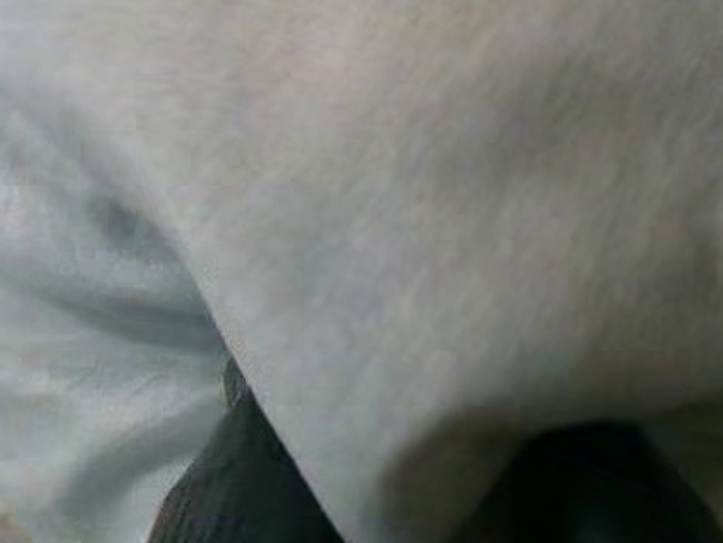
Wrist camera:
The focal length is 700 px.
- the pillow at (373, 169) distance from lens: 54 mm
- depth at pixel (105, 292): 96 mm
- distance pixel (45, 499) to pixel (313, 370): 89 mm
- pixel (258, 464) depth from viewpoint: 58 mm
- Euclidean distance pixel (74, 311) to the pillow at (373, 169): 68 mm
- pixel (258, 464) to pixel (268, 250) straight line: 18 mm
